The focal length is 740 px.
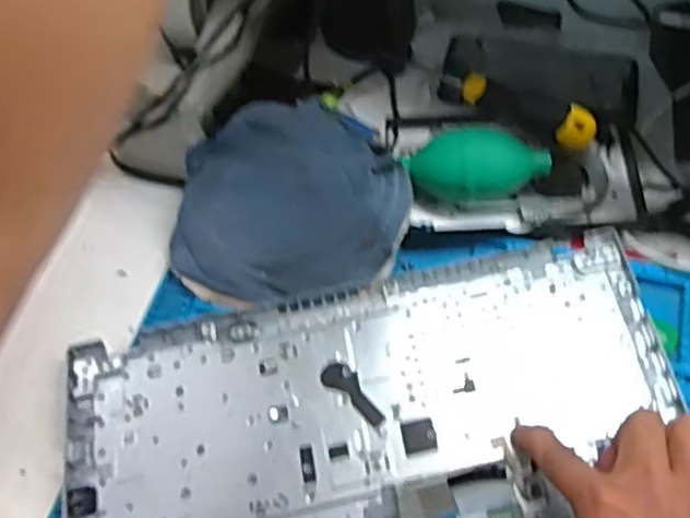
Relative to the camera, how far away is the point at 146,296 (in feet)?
1.767

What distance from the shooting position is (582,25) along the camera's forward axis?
0.622 m

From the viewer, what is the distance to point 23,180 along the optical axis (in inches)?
9.04

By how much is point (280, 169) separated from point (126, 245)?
11.9 centimetres

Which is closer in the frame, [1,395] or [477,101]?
[1,395]

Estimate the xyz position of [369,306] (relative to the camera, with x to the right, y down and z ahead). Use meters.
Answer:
(0.018, 0.031, 0.488)

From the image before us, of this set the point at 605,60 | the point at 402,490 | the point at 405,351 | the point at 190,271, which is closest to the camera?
the point at 402,490

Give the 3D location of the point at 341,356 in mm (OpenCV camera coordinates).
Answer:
(0, 62, 473)

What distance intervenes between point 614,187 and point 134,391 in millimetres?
349

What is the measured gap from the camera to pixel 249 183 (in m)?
0.537

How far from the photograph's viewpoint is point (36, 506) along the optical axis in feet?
1.516

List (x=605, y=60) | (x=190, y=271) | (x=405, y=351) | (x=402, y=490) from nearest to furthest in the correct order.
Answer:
(x=402, y=490)
(x=405, y=351)
(x=190, y=271)
(x=605, y=60)

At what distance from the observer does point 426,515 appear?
0.417 m

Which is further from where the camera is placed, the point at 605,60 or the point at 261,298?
the point at 605,60

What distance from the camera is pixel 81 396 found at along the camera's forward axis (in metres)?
0.483

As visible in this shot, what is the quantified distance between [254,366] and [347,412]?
0.067 meters

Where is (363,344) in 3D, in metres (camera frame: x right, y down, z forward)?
(0.013, 0.055, 0.476)

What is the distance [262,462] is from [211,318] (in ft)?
0.337

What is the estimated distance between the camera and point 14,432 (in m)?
0.486

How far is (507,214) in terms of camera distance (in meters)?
0.504

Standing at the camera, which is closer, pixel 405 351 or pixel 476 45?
pixel 405 351

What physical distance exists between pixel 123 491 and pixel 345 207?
0.728 feet

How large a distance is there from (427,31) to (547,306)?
0.915 feet
